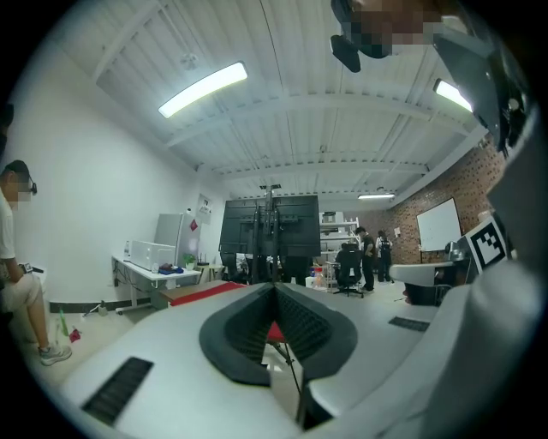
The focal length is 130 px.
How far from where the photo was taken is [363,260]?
2824 millimetres

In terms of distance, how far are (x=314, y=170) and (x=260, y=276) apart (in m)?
2.674

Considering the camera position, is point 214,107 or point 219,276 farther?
point 219,276

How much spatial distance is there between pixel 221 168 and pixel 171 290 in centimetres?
311.1

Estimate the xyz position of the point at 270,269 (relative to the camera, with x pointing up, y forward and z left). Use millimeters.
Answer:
(-1104, 2648, 79)

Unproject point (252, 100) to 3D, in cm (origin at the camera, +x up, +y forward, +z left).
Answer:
(171.3, 149.4, 31.6)

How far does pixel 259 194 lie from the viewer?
460.9cm

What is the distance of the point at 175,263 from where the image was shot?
154.5 centimetres

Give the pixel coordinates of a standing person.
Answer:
[7,236]

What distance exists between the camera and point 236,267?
3.108m

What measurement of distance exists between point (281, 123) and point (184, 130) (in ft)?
5.676

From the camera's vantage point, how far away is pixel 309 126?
1.934 meters

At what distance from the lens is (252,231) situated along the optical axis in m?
1.545

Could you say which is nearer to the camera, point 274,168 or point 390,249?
point 274,168

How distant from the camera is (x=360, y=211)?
14.683ft

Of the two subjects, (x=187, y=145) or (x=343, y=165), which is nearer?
(x=187, y=145)

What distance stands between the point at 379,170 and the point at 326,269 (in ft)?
9.979

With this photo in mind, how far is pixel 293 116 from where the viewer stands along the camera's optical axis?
1761 millimetres

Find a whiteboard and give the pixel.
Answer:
(437,225)
